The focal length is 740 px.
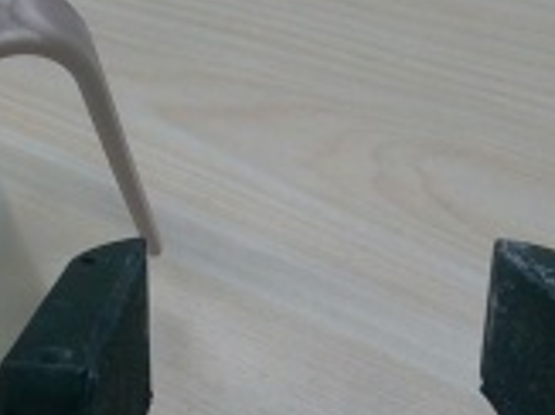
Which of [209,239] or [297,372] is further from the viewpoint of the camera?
[209,239]

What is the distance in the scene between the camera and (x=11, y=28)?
12.6cm

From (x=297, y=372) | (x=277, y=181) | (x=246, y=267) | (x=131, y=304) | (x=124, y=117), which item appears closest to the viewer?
(x=131, y=304)

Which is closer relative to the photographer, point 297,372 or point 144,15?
point 297,372

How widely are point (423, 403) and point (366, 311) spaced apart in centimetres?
2.9

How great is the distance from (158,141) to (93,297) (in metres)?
0.163

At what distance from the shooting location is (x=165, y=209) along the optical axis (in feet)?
0.721

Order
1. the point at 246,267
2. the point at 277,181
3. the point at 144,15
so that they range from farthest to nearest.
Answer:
the point at 144,15, the point at 277,181, the point at 246,267

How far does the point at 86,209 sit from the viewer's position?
221 mm

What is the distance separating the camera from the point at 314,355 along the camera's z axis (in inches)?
7.18

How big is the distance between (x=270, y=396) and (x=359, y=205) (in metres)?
0.068

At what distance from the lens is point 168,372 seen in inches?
7.10

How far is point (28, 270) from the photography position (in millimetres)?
187

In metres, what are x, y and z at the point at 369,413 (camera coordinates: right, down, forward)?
(0.021, 0.048, 0.170)

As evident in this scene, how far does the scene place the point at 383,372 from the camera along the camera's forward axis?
0.584 ft

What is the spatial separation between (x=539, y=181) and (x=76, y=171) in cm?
14.1

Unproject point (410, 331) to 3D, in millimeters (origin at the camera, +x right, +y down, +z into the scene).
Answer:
(33, 31, 186)

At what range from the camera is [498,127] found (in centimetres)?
23.9

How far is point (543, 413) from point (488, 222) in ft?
0.431

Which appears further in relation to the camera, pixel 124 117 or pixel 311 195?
pixel 124 117

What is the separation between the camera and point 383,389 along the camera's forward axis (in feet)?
0.574

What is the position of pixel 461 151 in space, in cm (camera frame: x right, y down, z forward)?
(5.7, -1.7, 23.2)

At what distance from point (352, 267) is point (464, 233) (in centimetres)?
3.4
